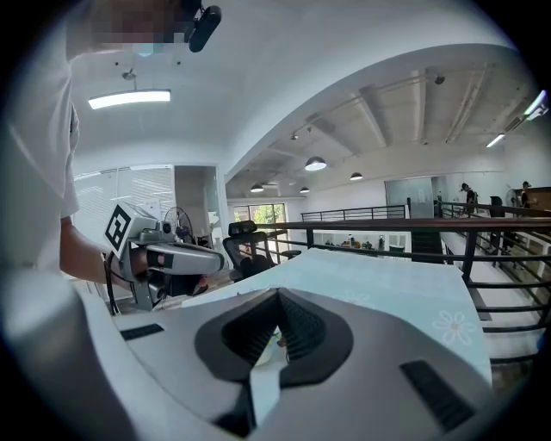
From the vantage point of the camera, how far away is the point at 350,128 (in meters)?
3.346

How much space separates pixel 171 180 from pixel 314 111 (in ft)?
8.571

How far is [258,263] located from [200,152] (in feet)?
8.510

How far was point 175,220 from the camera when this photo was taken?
204.8 centimetres

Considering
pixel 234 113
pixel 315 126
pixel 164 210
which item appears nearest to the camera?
pixel 164 210

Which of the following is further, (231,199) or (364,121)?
(231,199)

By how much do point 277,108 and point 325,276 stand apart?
1.813 meters

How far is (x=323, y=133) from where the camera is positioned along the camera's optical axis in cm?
357.2

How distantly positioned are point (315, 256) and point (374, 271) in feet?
1.424

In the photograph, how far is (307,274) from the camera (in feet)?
2.243

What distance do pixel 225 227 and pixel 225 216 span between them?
0.239m

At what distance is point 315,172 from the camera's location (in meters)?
6.627

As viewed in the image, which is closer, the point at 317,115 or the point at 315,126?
the point at 317,115

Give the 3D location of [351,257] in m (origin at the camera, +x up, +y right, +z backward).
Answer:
(-0.244, 0.499, -0.783)

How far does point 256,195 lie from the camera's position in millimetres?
5945

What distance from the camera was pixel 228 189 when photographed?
17.144 ft

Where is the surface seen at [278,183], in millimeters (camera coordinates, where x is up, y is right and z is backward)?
(1876, 73, -6179)

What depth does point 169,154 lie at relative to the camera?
6.462ft

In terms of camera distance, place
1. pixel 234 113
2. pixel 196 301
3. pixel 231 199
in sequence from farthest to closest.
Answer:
pixel 231 199, pixel 234 113, pixel 196 301

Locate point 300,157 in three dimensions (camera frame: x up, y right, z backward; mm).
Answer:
(2597, 963, -4883)

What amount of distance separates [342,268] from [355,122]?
455.2 cm

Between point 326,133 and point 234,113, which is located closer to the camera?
point 234,113

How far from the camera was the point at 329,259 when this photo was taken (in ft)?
2.726
